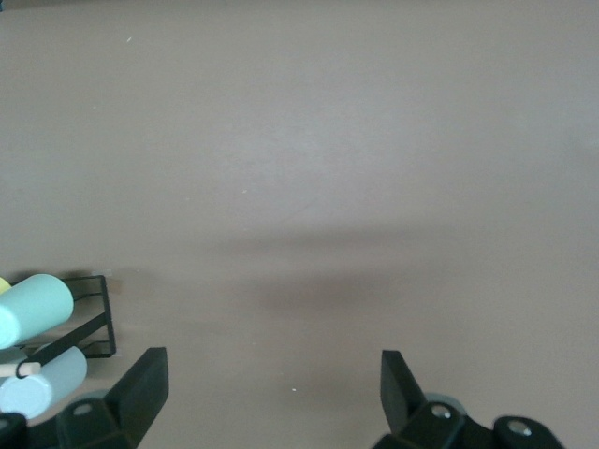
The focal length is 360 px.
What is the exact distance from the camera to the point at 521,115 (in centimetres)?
52.8

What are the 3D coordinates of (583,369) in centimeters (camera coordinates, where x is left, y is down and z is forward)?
(-45.0, 23.0, 57.4)

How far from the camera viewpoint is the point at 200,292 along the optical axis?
56.7cm

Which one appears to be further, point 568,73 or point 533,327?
point 533,327

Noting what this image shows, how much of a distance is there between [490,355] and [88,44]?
2.549 ft

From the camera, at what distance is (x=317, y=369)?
0.58 meters

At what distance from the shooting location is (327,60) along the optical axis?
0.52m

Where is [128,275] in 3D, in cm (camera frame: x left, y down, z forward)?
(27.2, 7.8, 56.5)

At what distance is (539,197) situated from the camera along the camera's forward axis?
0.54 meters

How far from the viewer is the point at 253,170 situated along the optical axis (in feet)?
1.78

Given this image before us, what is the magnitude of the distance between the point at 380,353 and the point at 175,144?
45.9cm

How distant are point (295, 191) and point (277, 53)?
201mm

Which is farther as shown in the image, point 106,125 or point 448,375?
point 448,375

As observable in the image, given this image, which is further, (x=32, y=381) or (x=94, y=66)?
(x=94, y=66)

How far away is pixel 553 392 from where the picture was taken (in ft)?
1.90

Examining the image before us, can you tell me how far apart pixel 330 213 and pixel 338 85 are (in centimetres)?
18.8

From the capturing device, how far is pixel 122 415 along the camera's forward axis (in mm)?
113

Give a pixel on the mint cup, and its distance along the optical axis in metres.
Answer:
(37, 304), 0.440 metres
